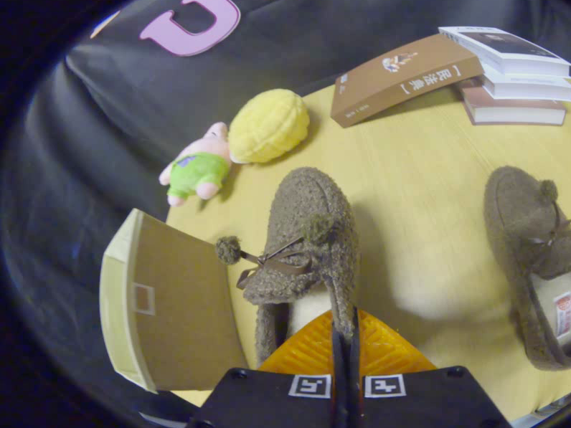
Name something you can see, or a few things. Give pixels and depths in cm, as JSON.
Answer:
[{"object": "yellow bun-shaped plush", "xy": [269, 125], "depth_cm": 37.2}, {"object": "yellow table", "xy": [430, 170], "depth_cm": 25.0}, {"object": "storage box", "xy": [172, 299], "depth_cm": 25.8}, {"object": "pink plush toy", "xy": [197, 166], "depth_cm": 44.6}, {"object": "brown book", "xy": [402, 77], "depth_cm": 27.2}]

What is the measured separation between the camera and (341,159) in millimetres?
351

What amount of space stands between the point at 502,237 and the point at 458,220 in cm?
7.1

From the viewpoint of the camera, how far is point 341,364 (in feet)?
0.260

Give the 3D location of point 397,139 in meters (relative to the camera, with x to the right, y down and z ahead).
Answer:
(0.162, -0.133, 0.310)

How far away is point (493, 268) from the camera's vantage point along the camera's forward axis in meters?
0.149

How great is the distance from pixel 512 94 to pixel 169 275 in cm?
55.8

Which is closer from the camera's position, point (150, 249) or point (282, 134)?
point (150, 249)

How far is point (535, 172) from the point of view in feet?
0.514

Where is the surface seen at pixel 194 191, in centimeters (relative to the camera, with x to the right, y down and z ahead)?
(-19.4, -5.3, 46.7)

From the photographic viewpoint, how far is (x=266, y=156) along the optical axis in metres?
0.424

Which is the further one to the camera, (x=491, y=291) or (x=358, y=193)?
(x=358, y=193)

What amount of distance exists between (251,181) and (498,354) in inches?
18.92

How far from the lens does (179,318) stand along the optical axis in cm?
24.8

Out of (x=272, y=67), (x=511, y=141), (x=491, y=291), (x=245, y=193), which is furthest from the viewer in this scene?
(x=272, y=67)

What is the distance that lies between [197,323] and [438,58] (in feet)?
1.820

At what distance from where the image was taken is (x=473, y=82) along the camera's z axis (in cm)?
23.1

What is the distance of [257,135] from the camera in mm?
382
